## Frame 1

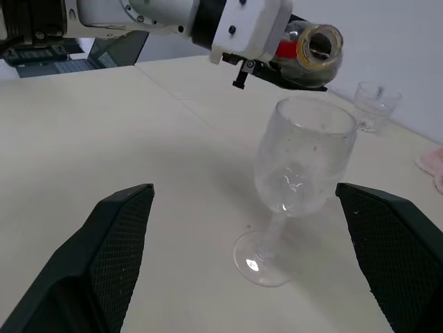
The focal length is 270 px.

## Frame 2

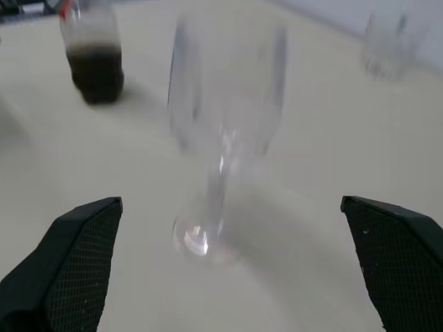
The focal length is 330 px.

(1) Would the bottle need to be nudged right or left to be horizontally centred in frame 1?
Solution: left
